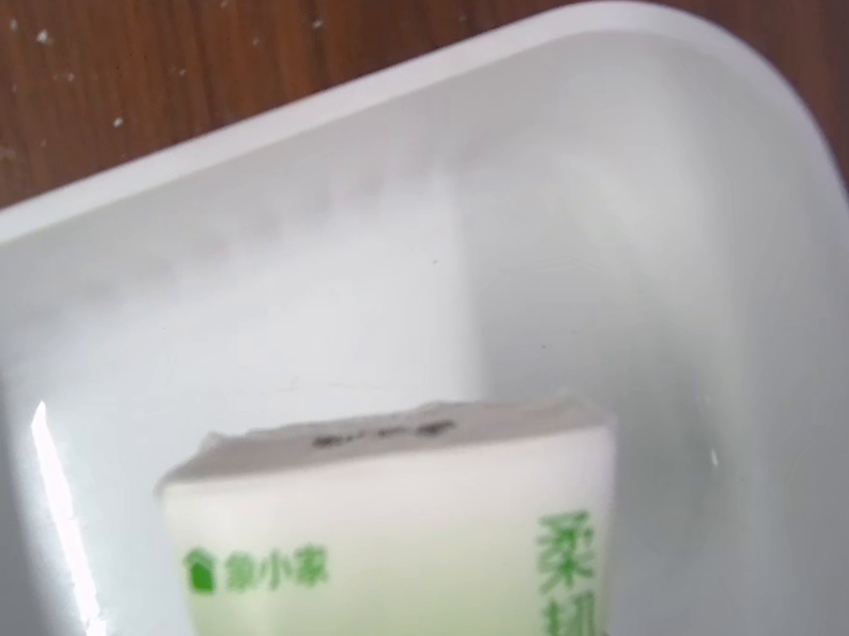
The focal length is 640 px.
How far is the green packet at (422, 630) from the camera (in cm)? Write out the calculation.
Real span ≈ 4.3 cm
Edge pixels: (196, 630), (602, 630)
Apparent span = 602 − 196 = 406 px
Depth = focal length × real span ÷ apparent span = 640 × 4.3 ÷ 406 = 6.8 cm
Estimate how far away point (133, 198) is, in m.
0.127
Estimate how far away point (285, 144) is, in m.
0.129
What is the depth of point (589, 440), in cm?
6.5
